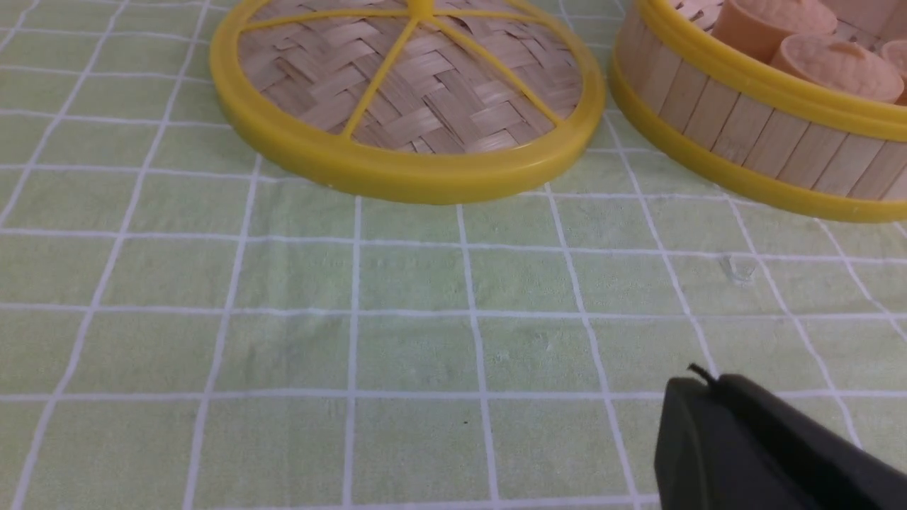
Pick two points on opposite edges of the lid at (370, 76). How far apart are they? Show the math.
Physical span ≈ 18.6 cm
Edge pixels: (247, 76), (581, 76)
Span in the image = 581 - 247 = 334 px
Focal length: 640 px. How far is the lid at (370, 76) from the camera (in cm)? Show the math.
Depth = focal length · physical span / span in the image = 640 · 18.6 / 334 = 35.6 cm
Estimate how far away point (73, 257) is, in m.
0.25
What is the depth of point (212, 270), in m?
0.26
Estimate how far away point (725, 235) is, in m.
0.32
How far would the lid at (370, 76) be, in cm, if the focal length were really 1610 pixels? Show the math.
Depth = focal length · physical span / span in the image = 1610 · 18.6 / 334 = 89.7 cm
